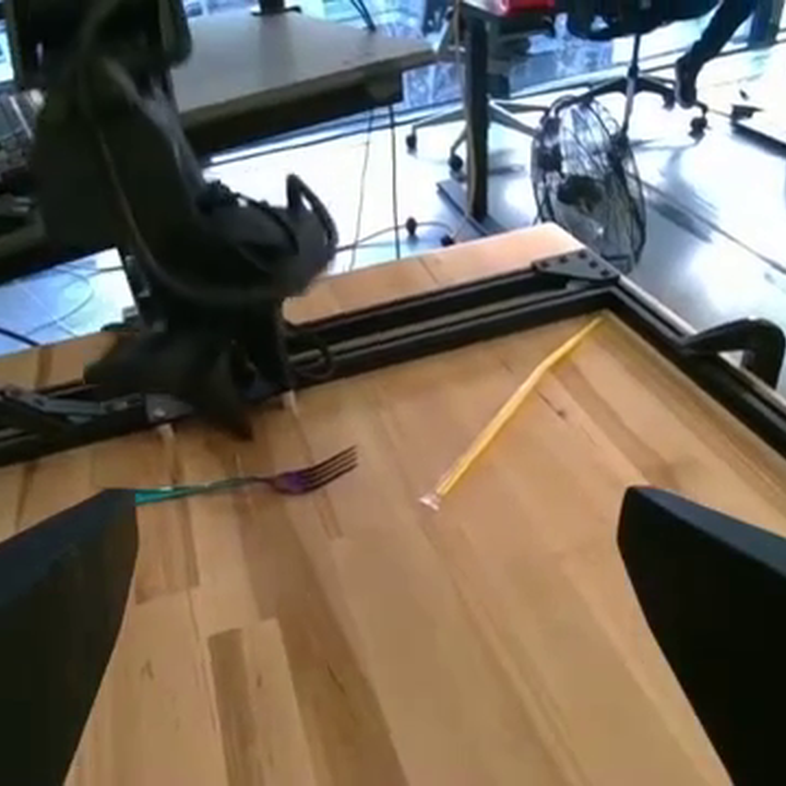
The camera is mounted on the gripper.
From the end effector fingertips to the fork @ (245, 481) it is 44 centimeters.
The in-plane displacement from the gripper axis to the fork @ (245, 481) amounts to 7 centimeters left and 19 centimeters down.
